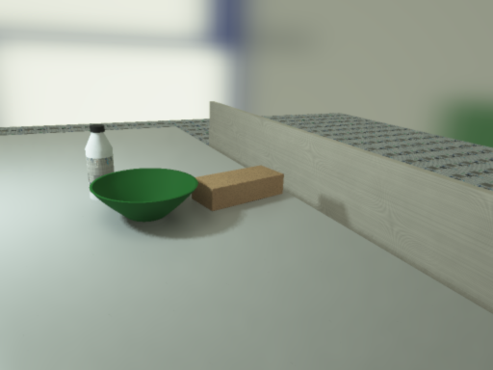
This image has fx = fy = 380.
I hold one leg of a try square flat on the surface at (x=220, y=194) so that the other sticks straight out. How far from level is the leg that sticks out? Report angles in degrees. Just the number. 0
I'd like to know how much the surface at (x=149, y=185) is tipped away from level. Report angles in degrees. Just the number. 45
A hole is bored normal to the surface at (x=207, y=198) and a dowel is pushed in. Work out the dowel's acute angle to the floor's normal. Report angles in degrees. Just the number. 90
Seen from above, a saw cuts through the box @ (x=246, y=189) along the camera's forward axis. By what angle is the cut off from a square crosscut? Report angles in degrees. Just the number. 38
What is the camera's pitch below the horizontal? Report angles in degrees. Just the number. 19
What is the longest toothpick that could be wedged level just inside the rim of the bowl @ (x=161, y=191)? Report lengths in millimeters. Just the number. 201
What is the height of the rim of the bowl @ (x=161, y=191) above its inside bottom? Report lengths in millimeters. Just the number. 62
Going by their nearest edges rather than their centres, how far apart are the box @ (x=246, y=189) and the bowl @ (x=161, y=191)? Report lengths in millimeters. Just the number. 21
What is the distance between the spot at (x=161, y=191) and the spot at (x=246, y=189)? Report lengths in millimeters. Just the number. 188
